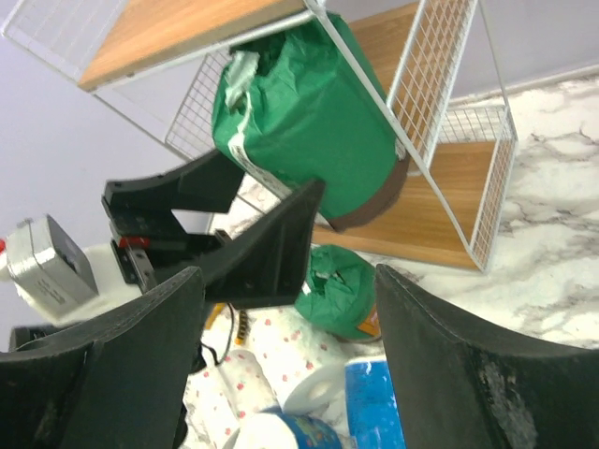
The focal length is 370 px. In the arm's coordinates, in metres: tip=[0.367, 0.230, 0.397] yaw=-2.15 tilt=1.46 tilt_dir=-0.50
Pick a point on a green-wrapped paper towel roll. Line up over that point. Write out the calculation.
Green-wrapped paper towel roll: at (335, 301)
Going straight down, the gripper lands at: (491, 387)
Gap right in the picture: about -0.124 m
Gap up in the picture: about 0.092 m
Picture right, in the arm's axes = (cos(yaw), sin(yaw)) = (cos(-2.15), sin(-2.15)) = (-0.547, -0.837)
Picture up, in the arm's axes = (-sin(yaw), cos(yaw)) = (0.837, -0.547)
Move = gap right * picture right + gap up * picture up = -0.124 * (-0.547, -0.837) + 0.092 * (0.837, -0.547) = (0.145, 0.053) m
New position = tip + move = (0.367, 0.230) + (0.145, 0.053) = (0.512, 0.283) m
Distance to move = sqrt(0.145^2 + 0.053^2) = 0.154 m
Already lined up (within 0.02 m)? 0.154 >= 0.02, so no
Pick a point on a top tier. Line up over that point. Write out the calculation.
Top tier: at (154, 32)
Going straight down, the gripper lands at: (491, 387)
Gap right in the picture: about -0.098 m
Gap up in the picture: about 0.214 m
Picture right, in the arm's axes = (cos(yaw), sin(yaw)) = (cos(-2.15), sin(-2.15)) = (-0.547, -0.837)
Picture up, in the arm's axes = (-sin(yaw), cos(yaw)) = (0.837, -0.547)
Move = gap right * picture right + gap up * picture up = -0.098 * (-0.547, -0.837) + 0.214 * (0.837, -0.547) = (0.233, -0.035) m
New position = tip + move = (0.367, 0.230) + (0.233, -0.035) = (0.600, 0.195) m
Distance to move = sqrt(0.233^2 + (-0.035)^2) = 0.236 m
Already lined up (within 0.02 m)? 0.236 >= 0.02, so no
